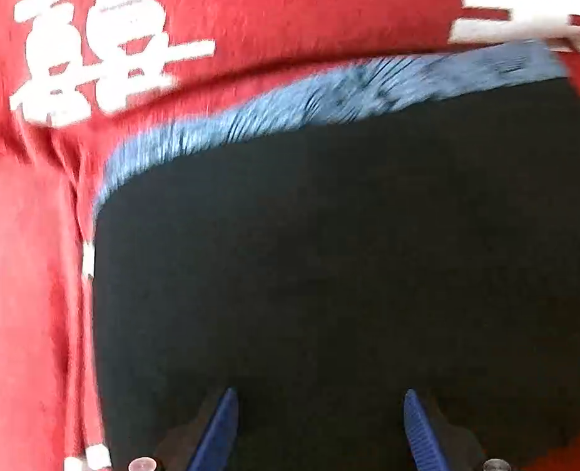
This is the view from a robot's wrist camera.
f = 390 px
Measured in 3D, the distance from the spot at pixel x=113, y=203 to the spot at pixel x=64, y=367 is 152 mm.
The vector from the spot at pixel x=297, y=208 to the spot at pixel x=552, y=415 has a length of 127 mm.
A straight line from the spot at pixel x=463, y=178 to the spot at pixel x=65, y=78 would be 292 mm long.
